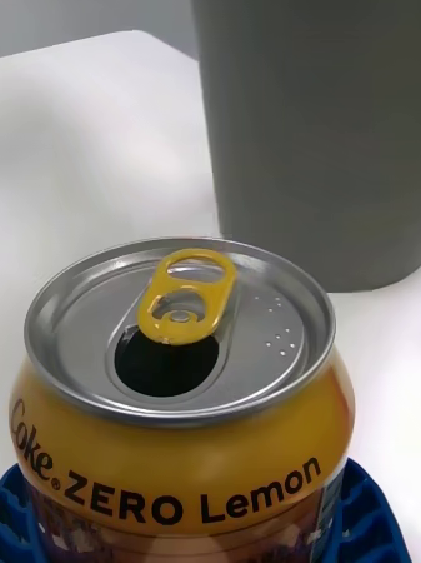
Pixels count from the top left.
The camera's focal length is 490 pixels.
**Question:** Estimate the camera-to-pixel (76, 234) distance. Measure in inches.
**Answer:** approximately 15.5 in

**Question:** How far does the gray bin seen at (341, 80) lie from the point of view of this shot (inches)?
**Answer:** approximately 9.2 in

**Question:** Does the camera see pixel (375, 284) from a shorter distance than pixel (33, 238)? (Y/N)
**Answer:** Y

